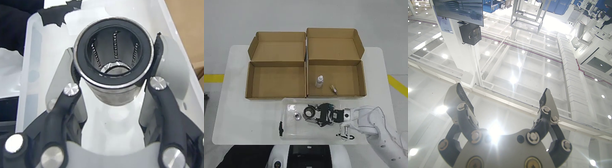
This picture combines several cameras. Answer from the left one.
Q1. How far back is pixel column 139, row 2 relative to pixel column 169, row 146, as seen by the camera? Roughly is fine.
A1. about 6 in

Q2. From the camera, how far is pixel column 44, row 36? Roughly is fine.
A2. about 10 in

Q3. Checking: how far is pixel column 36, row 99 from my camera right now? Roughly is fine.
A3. about 9 in

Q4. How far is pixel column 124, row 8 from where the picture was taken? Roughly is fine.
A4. about 9 in

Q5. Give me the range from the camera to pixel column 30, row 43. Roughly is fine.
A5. about 9 in

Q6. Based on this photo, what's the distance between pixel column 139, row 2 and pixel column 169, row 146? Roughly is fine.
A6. about 8 in

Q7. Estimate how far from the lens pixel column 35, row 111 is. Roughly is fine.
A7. about 9 in

